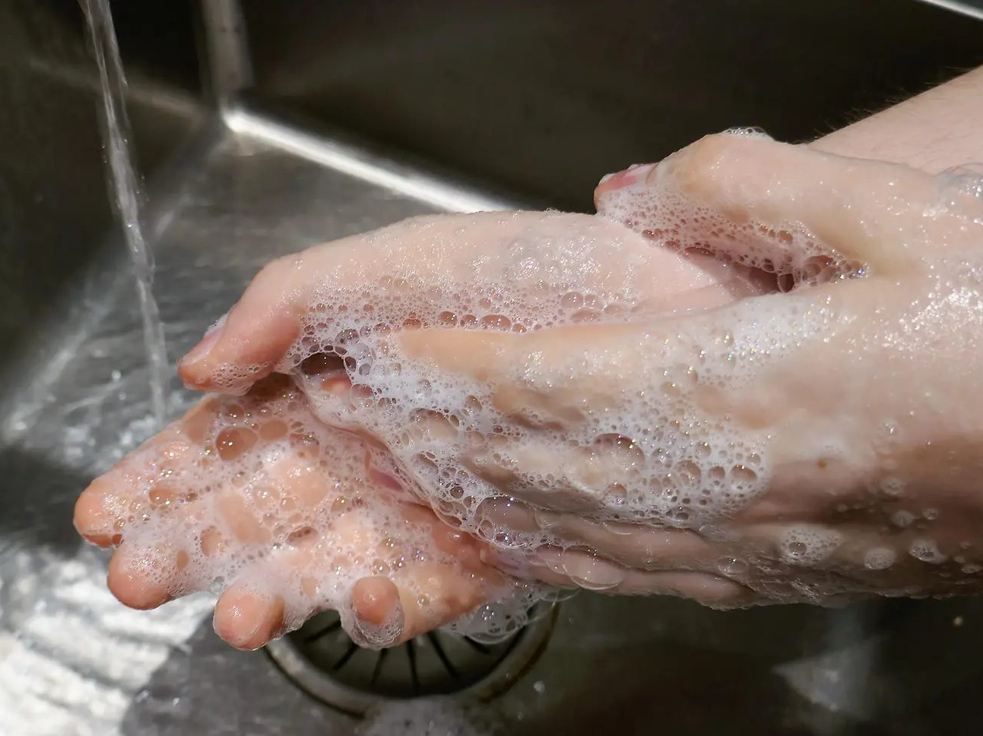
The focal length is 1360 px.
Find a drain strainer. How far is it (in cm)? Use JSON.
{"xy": [406, 661], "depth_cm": 40.9}
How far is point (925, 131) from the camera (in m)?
0.334
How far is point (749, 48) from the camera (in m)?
0.415
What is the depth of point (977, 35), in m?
0.384
